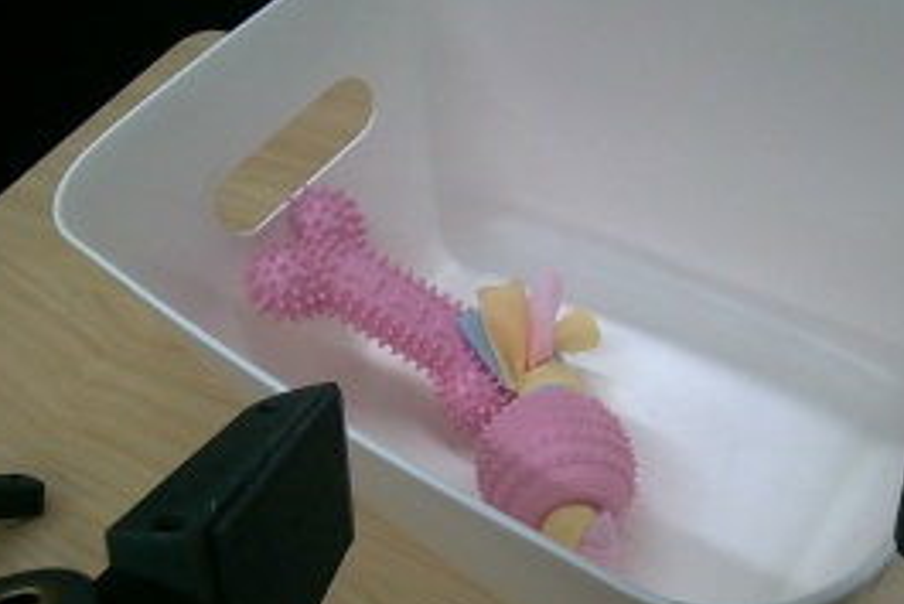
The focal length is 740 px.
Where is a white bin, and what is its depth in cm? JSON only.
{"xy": [793, 168], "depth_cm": 26.2}
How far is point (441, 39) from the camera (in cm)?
30.9
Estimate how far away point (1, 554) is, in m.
0.34
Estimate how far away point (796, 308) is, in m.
0.31
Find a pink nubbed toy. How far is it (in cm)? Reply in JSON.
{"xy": [554, 445], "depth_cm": 24.9}
